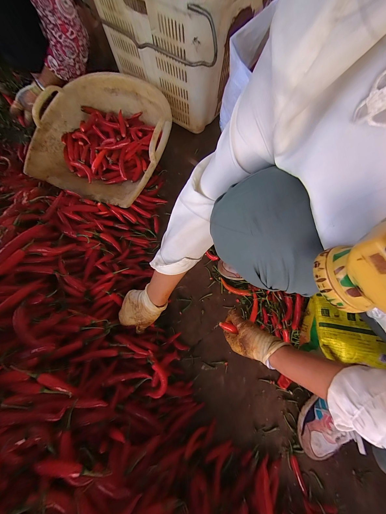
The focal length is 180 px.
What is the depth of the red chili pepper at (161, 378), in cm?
43.0
